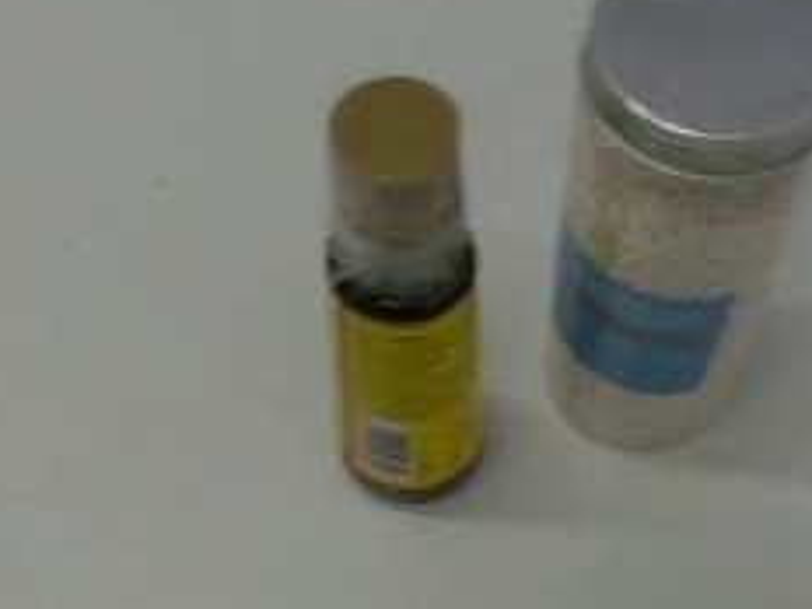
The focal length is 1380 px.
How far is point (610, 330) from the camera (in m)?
0.361
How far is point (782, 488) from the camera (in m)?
0.408
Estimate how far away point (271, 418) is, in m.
0.428
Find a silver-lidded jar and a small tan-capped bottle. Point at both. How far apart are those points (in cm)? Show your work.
Silver-lidded jar: pixel (694, 197), depth ≈ 30.1 cm
Small tan-capped bottle: pixel (400, 295), depth ≈ 31.7 cm
Gap in the image plane ≈ 6.7 cm
Depth gap = 31.7 - 30.1 = 1.6 cm
Distance = √(gap in the image plane² + depth gap²) = √(6.7² + 1.6²) = 6.9 cm
